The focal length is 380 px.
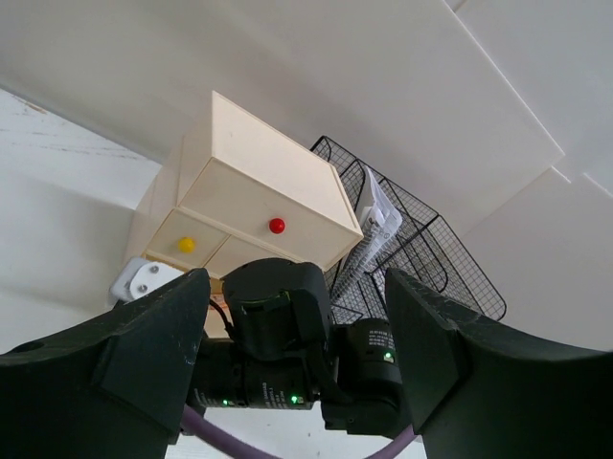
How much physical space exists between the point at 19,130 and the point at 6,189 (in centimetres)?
13.5

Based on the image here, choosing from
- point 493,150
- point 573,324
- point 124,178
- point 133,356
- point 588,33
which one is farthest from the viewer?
point 493,150

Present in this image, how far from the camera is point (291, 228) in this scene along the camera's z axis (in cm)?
46.8

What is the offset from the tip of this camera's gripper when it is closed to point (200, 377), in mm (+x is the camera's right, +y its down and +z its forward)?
(-79, 96, 144)

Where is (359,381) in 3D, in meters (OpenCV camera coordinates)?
(0.035, 0.102, 0.261)

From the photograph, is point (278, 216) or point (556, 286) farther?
point (556, 286)

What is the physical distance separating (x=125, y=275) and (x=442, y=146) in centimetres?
78.4

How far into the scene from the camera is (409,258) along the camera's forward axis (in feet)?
3.45

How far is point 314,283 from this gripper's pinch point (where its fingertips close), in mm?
116

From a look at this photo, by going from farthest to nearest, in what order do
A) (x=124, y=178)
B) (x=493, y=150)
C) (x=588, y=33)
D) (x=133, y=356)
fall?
(x=493, y=150) > (x=588, y=33) > (x=124, y=178) > (x=133, y=356)

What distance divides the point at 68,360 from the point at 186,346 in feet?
0.20

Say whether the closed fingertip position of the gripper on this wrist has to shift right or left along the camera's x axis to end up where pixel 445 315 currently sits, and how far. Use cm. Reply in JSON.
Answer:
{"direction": "right", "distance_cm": 4.0}

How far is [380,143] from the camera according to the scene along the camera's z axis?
835 millimetres

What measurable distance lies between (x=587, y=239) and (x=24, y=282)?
1.06 metres

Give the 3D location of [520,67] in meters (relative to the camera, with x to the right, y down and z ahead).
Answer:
(0.443, -0.352, 0.777)

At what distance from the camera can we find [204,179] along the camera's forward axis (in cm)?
39.6

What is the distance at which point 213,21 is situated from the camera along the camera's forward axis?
612mm

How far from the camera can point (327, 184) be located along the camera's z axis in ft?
1.78

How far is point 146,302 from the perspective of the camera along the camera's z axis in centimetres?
10.5

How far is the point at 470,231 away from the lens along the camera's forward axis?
1094 mm

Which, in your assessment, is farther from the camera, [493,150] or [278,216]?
[493,150]

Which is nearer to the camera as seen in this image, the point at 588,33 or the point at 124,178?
the point at 124,178

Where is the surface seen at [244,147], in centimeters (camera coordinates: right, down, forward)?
(-7.7, -10.4, 44.7)

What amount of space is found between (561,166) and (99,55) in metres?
1.09

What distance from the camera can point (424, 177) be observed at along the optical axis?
924mm

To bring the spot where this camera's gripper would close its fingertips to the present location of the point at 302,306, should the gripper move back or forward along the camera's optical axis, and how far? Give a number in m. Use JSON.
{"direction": "forward", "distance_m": 0.107}

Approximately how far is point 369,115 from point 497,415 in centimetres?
77.8
